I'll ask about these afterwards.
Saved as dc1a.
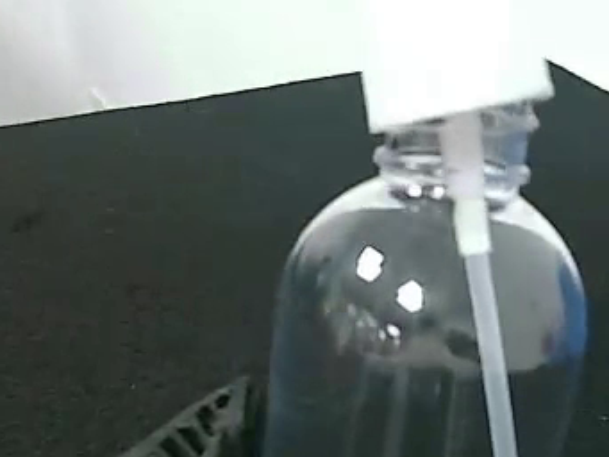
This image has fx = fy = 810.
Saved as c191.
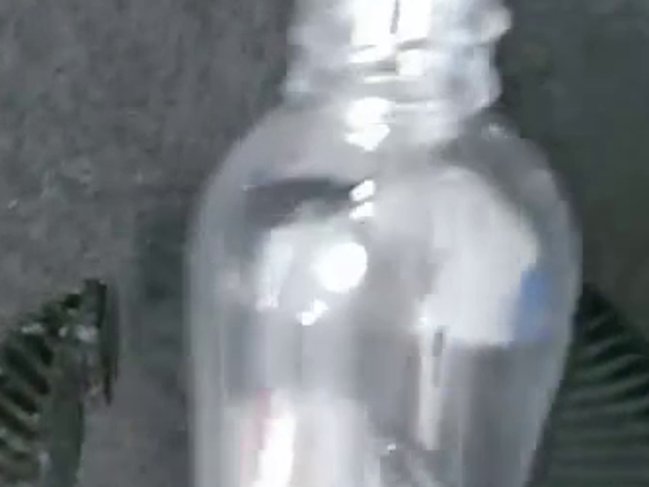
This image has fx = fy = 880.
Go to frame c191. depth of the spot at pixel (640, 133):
0.120 m
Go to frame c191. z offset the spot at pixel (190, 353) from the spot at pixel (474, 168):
0.023 m
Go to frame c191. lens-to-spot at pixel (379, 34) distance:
0.104 m
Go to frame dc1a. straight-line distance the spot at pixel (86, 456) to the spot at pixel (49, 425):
0.014 m
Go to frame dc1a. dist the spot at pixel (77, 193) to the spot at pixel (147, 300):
0.069 m
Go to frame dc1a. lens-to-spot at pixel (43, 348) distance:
0.218 m
